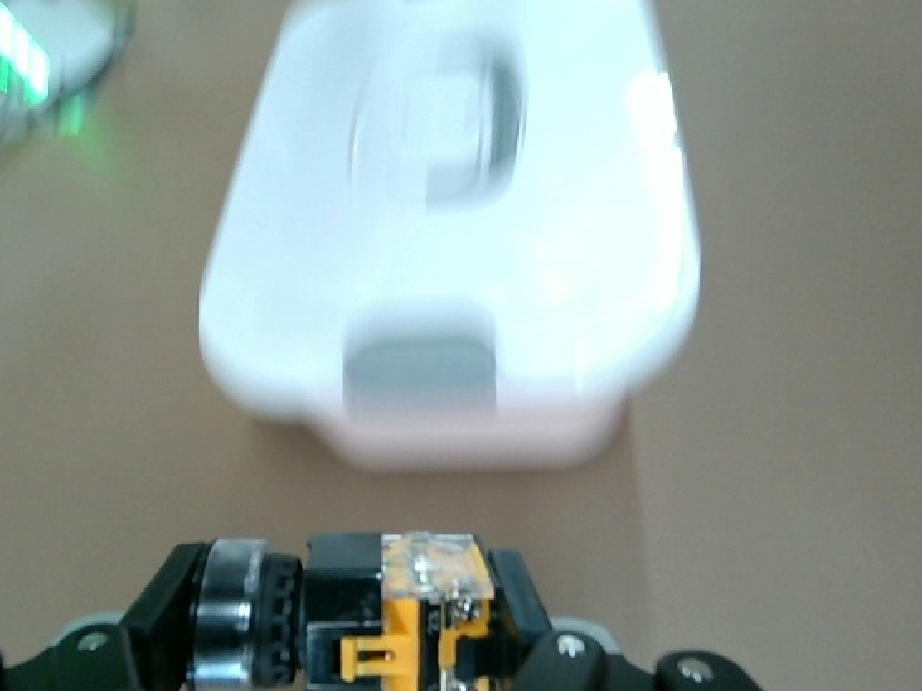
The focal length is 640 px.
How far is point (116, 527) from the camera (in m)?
0.441
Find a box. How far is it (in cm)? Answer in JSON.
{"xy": [466, 209], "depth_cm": 33.2}
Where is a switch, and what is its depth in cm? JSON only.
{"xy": [400, 620], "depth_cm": 13.0}
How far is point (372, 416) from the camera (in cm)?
30.9
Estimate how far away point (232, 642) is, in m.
0.129
